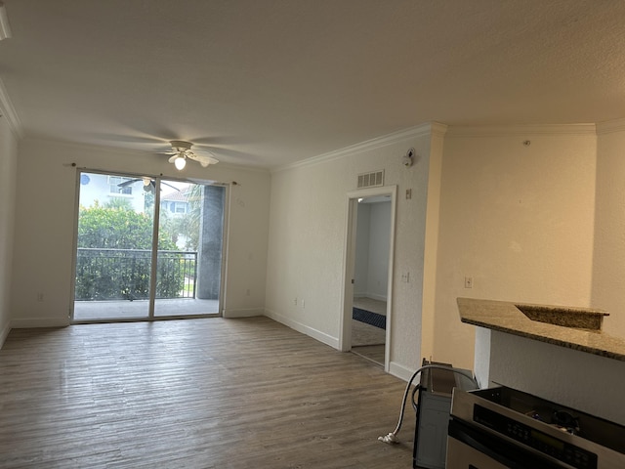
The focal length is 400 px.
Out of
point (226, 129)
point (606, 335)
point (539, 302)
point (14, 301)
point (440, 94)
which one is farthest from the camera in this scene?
point (14, 301)

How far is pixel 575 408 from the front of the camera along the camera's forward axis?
1.51 m

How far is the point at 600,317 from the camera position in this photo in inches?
98.7

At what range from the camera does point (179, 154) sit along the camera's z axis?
5.16 meters

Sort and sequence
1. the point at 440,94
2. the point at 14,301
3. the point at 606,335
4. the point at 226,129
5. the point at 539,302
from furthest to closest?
1. the point at 14,301
2. the point at 226,129
3. the point at 539,302
4. the point at 440,94
5. the point at 606,335

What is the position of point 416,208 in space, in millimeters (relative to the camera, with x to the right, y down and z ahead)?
(1062, -264, 4070)

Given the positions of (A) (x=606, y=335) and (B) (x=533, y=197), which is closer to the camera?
(A) (x=606, y=335)

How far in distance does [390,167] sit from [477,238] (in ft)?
3.96

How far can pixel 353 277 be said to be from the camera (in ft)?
16.9

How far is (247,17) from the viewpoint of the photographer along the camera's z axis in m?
2.14

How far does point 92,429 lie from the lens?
9.28 ft

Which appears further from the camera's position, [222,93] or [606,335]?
[222,93]

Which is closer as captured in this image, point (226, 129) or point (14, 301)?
point (226, 129)

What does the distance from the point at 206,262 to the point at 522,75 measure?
18.0 feet

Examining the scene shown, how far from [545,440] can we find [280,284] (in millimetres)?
5623

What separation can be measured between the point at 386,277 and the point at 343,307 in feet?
15.0

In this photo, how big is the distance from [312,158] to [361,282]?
16.4ft

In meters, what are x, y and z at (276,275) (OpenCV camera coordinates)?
(-0.62, 0.71, 6.94)

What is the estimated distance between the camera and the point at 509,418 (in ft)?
4.76

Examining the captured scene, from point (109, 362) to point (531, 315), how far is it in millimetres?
4024

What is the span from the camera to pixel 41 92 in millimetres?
3531

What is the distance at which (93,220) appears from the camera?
6000 mm

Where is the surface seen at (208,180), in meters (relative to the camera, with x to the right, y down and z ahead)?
(-1.74, -0.91, 6.67)
